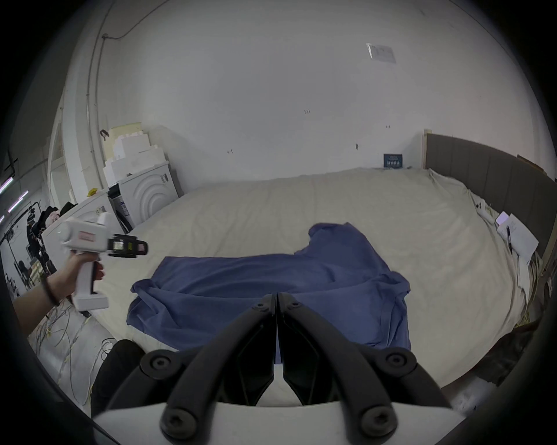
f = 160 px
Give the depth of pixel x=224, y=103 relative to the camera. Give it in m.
It's 1.024 m away.
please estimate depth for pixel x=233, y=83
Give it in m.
Looks like 0.933 m.
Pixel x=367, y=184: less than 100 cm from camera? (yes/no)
Yes
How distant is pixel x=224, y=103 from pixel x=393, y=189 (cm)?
Just about 130.1 cm.
